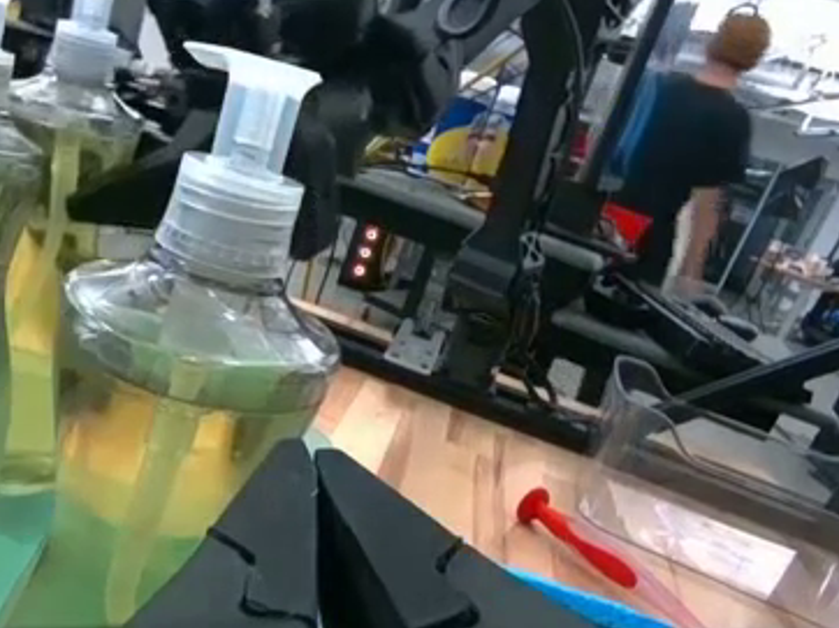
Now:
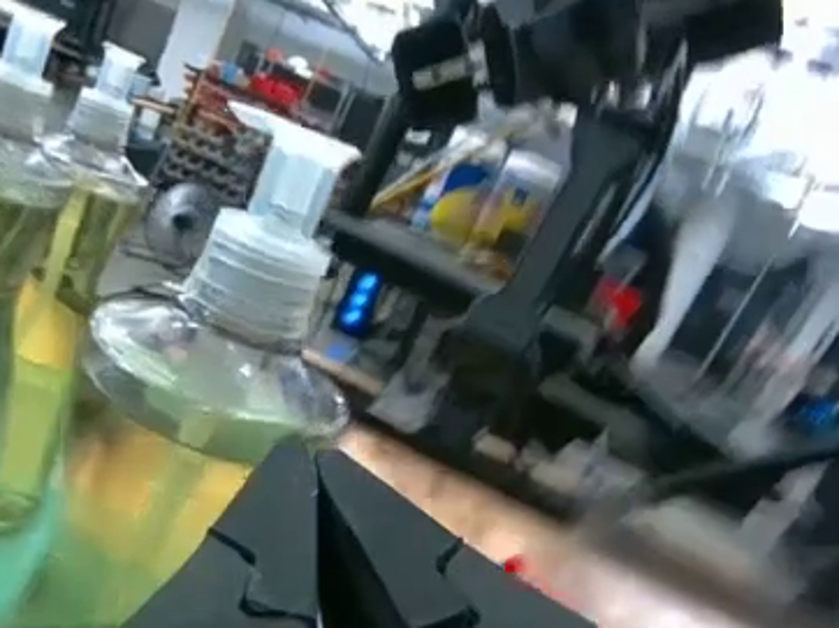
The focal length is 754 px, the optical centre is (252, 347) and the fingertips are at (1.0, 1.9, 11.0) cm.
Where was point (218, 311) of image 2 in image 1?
[193, 258]
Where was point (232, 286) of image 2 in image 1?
[203, 231]
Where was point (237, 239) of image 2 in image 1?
[204, 183]
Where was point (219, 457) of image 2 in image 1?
[212, 407]
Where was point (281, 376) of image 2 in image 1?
[265, 318]
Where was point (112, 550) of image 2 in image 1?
[113, 515]
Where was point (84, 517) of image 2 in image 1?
[80, 487]
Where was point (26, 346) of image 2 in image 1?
[23, 326]
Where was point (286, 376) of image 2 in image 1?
[269, 317]
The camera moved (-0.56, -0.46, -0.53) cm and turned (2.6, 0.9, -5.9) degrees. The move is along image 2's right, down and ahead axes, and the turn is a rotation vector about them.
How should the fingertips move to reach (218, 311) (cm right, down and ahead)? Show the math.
Match in image 1: (193, 258)
Lens distortion: small
Corrected for the turn = (193, 258) rotated by (-2.6, -0.9, 5.9) degrees = (189, 286)
Disparity in x = 189 - 218 = -29 px
Pixels from centre = 189 - 252 = -63 px
Depth = (focal length * move right - pixels from centre * move ahead) / disparity = (754 * (-0.56) - (-63) * (-0.53)) / (-29) = (-422.24 - 33.39) / (-29) = -455.63 / (-29) = 15.7 cm
Right of the camera = (x - centre x) * depth / focal length = (218 - 252) * 15.7 / 754 = -0.7 cm
Down from the camera = (y - centre y) * depth / focal length = (311 - 347) * 15.7 / 754 = -0.7 cm
Offset = (right, down, depth) - fingertips = (-0.7, -0.7, 15.7) - (1.0, 1.9, 11.0) = (-1.7, -2.6, 4.7) cm
Between the fingers? no
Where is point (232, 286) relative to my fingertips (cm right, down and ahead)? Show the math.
Match in image 1: (203, 231)
Lens distortion: small
Corrected for the turn = (203, 231) rotated by (-2.6, -0.9, 5.9) degrees = (202, 261)
Disparity in x = 202 - 232 = -30 px
Pixels from centre = 202 - 252 = -50 px
Depth = (focal length * move right - pixels from centre * move ahead) / disparity = (754 * (-0.56) - (-50) * (-0.53)) / (-30) = (-422.24 - 26.5) / (-30) = -448.74 / (-30) = 15.0 cm
Right of the camera = (x - centre x) * depth / focal length = (232 - 252) * 15.0 / 754 = -0.4 cm
Down from the camera = (y - centre y) * depth / focal length = (286 - 347) * 15.0 / 754 = -1.2 cm
Offset = (right, down, depth) - fingertips = (-0.4, -1.2, 15.0) - (1.0, 1.9, 11.0) = (-1.4, -3.1, 4.0) cm
Between the fingers? no
